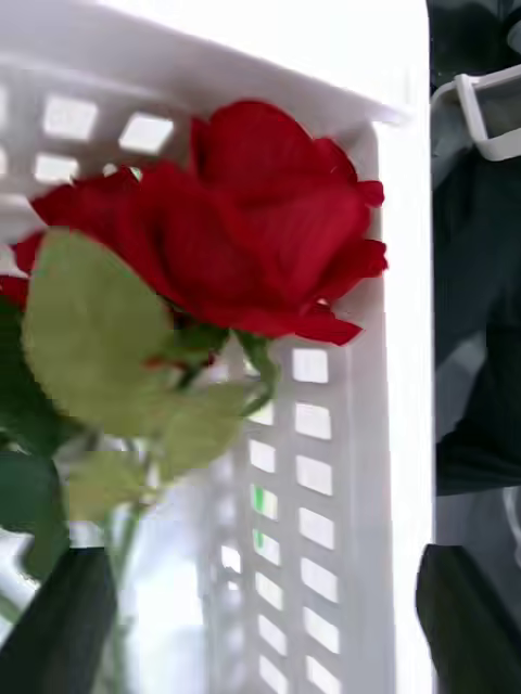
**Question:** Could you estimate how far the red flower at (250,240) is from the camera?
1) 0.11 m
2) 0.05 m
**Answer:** 1

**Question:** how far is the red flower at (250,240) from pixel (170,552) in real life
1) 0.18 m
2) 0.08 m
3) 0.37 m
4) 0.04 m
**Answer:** 1

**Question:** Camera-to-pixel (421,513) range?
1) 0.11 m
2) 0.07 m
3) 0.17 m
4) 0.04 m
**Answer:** 3

